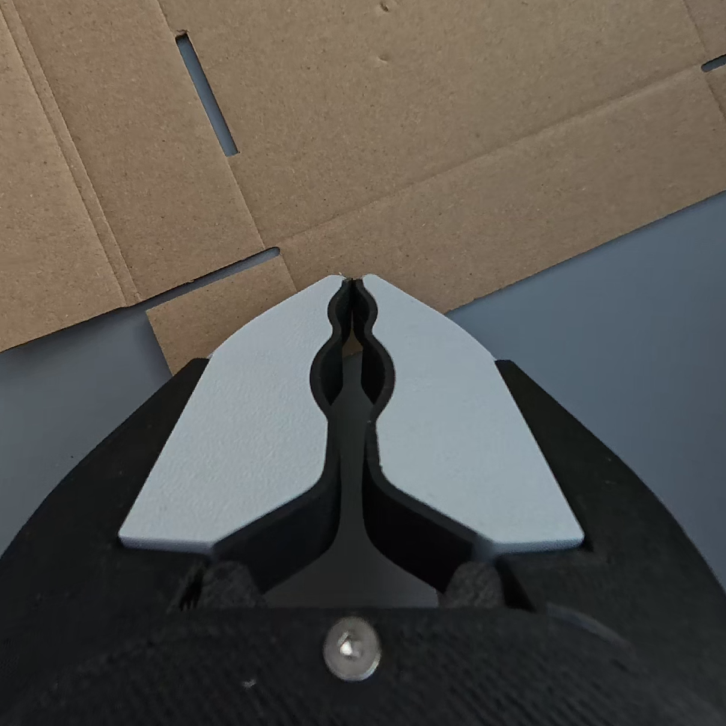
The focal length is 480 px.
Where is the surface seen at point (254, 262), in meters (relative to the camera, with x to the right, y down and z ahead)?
(-0.034, -0.032, 0.145)

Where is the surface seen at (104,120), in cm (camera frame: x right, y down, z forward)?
(-7.9, -7.5, 13.7)

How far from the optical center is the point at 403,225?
14.5 cm

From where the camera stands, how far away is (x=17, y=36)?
133mm

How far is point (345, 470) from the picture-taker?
0.150 m

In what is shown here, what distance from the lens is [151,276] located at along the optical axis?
0.142 meters

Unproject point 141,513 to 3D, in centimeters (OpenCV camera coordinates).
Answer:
(-3.1, 2.0, 6.9)

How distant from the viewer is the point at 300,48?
139 millimetres

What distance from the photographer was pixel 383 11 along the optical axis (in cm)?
14.0

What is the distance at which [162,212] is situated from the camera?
141 mm

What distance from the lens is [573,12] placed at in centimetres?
14.3

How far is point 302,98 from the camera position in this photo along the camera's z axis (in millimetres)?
140
